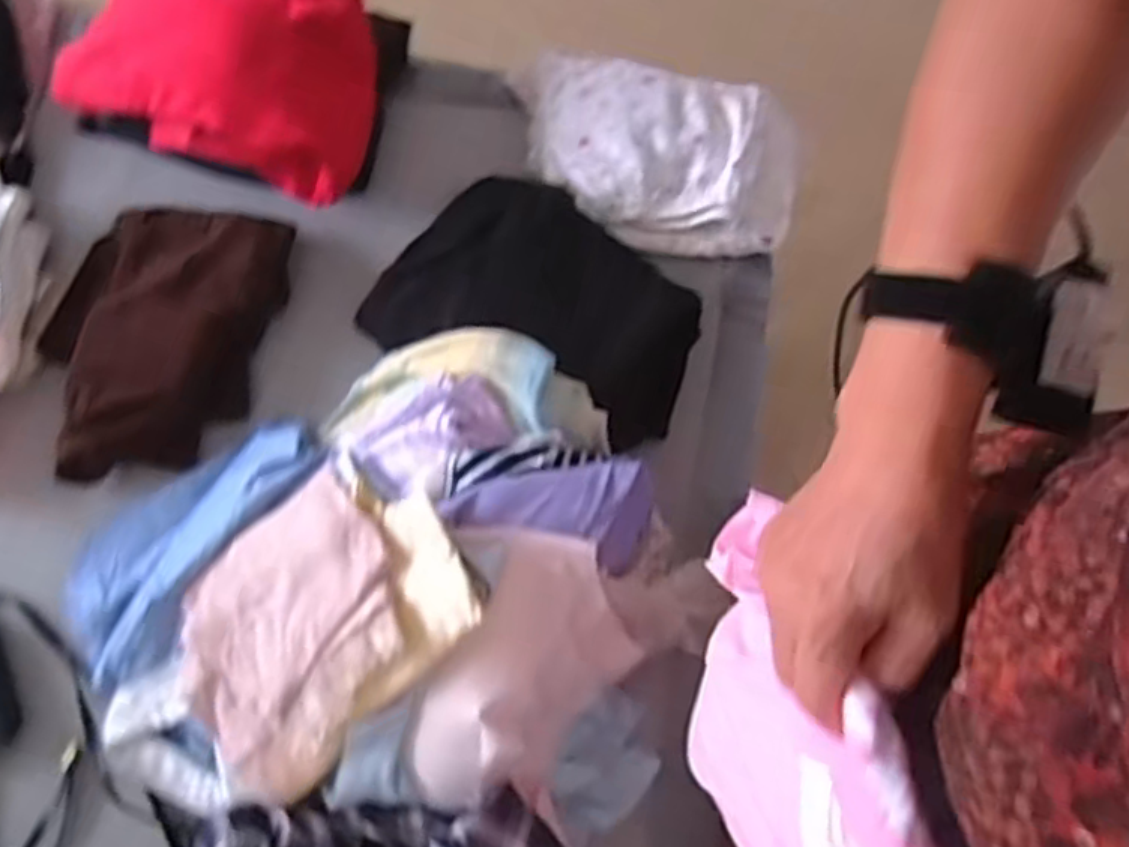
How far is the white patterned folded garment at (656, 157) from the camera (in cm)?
91.3
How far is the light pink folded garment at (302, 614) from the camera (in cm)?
71.9
